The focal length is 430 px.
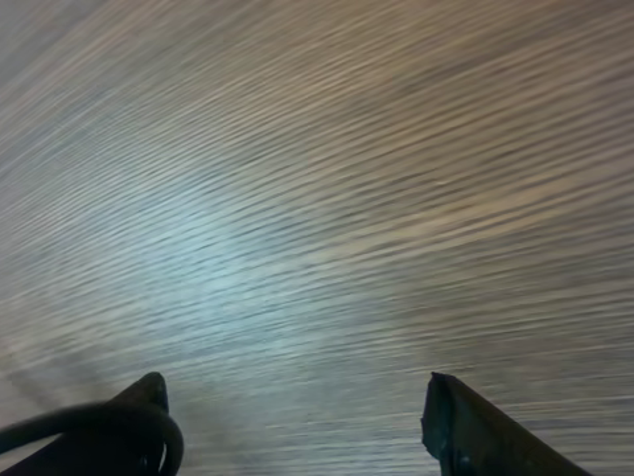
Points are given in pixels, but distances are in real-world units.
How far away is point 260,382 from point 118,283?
84mm

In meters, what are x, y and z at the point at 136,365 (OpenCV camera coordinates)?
(-0.082, 0.058, 0.191)

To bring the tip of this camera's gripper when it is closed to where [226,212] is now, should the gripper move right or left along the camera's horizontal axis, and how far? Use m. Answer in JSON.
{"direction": "left", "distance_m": 0.033}

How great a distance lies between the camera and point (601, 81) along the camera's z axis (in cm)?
12.1

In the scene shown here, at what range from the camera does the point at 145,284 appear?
0.619 feet

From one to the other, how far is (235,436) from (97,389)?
8.0 cm

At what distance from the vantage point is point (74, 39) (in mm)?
207

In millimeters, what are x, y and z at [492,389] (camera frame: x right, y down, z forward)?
(54, 47, 133)

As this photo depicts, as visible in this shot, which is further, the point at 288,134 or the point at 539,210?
the point at 288,134

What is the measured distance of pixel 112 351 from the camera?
197 mm

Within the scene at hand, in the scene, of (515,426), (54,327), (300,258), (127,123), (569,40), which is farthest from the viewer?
(54,327)

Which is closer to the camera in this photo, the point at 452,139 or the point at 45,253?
the point at 452,139

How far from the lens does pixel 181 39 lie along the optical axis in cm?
18.0

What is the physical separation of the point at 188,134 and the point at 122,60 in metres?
0.06

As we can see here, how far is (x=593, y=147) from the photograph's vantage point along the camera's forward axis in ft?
0.40

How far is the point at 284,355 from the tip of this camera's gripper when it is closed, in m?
0.07

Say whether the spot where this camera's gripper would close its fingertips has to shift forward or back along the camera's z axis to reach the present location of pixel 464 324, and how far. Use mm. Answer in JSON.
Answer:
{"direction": "forward", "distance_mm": 41}

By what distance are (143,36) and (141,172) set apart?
0.202 ft

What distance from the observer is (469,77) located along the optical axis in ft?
0.44

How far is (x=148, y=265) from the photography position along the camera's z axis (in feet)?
0.62

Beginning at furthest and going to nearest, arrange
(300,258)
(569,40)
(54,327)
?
(54,327) → (300,258) → (569,40)

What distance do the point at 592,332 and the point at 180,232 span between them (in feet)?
0.49

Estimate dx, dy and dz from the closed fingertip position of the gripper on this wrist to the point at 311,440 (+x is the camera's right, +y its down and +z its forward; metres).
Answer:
(0.001, 0.040, 0.062)

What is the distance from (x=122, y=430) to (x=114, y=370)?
0.14m

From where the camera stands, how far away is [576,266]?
0.407 feet

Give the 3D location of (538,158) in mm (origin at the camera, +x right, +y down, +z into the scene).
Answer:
(65, -24, 128)

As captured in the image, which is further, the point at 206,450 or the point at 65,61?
the point at 65,61
